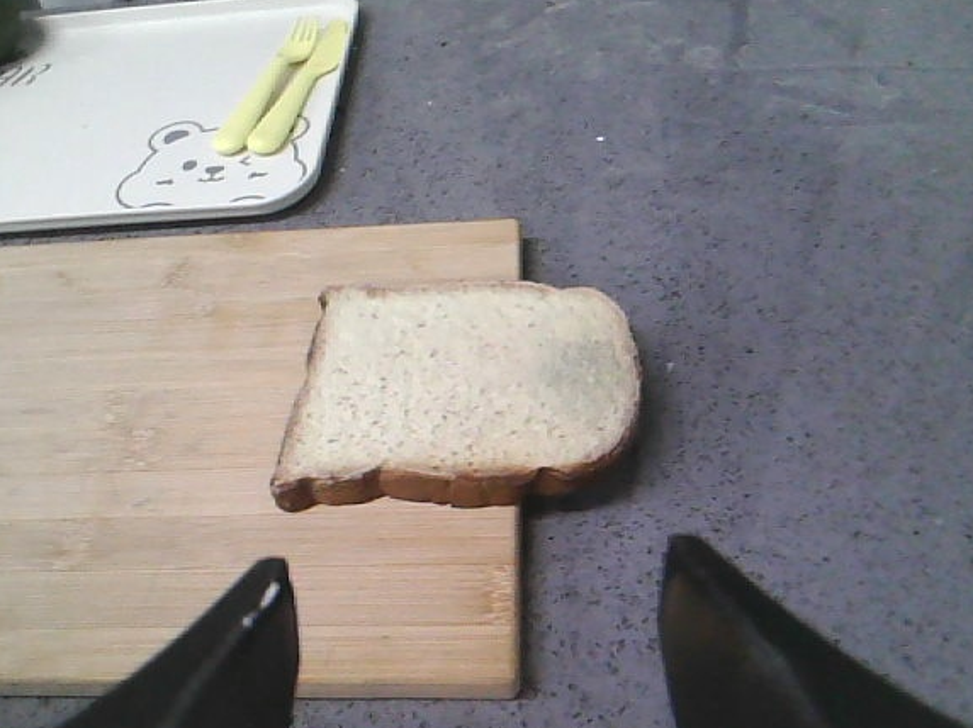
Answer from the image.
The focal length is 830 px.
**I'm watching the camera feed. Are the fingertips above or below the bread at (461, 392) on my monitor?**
below

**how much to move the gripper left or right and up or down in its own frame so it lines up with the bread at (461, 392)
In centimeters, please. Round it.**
1 cm to the left, then 5 cm down

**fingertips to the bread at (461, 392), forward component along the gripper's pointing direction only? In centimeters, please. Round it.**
21 cm

